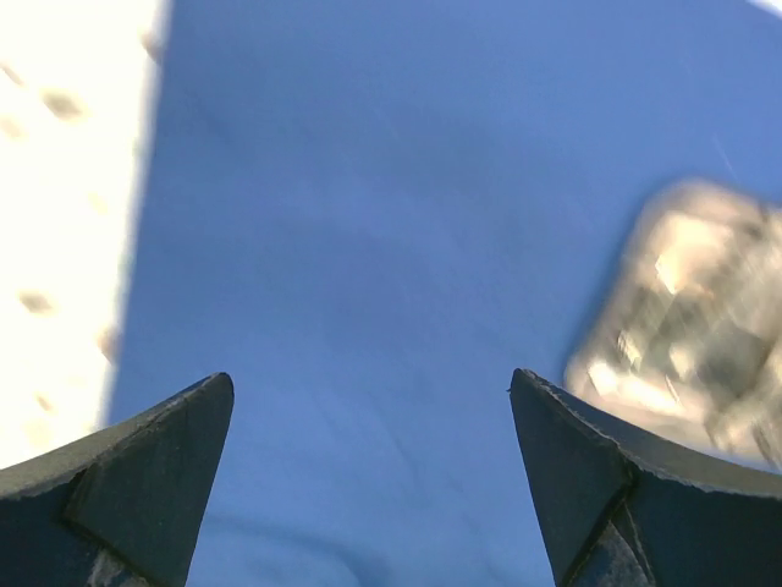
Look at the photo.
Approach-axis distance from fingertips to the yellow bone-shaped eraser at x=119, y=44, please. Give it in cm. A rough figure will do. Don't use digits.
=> Not visible
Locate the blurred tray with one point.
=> x=690, y=318
